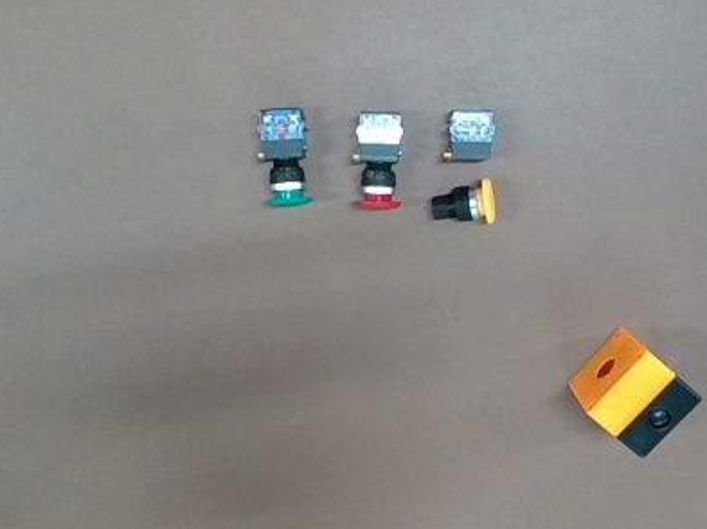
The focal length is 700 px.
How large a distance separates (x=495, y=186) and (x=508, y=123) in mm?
53

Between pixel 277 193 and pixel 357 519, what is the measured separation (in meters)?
0.321

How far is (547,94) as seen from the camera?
577mm

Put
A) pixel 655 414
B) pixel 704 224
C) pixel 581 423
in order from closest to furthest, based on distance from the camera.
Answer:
pixel 655 414 → pixel 704 224 → pixel 581 423

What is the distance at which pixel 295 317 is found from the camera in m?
0.630

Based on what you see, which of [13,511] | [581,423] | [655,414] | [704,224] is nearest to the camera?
[655,414]

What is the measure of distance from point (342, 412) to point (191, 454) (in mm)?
150

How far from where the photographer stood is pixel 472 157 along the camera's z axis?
1.872ft

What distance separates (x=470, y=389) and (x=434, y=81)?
0.272 meters

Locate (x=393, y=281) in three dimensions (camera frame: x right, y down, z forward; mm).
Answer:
(36, 16, 617)

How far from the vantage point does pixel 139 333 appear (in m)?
0.643

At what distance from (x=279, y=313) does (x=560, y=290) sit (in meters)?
0.251

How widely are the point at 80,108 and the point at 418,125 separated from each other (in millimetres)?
284

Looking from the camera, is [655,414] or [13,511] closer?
[655,414]

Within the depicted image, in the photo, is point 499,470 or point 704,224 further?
point 499,470

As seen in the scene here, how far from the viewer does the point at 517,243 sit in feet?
1.975

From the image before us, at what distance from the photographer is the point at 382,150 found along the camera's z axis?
57.0 centimetres

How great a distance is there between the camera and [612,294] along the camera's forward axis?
603 mm

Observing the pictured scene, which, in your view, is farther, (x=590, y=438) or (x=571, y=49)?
(x=590, y=438)

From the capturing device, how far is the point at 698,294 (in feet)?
1.958

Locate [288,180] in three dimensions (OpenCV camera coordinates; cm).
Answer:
(-5.2, -6.8, 58.1)

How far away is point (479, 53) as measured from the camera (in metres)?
0.576

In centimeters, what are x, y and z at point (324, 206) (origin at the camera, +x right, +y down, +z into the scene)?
(-2.4, -5.0, 61.0)
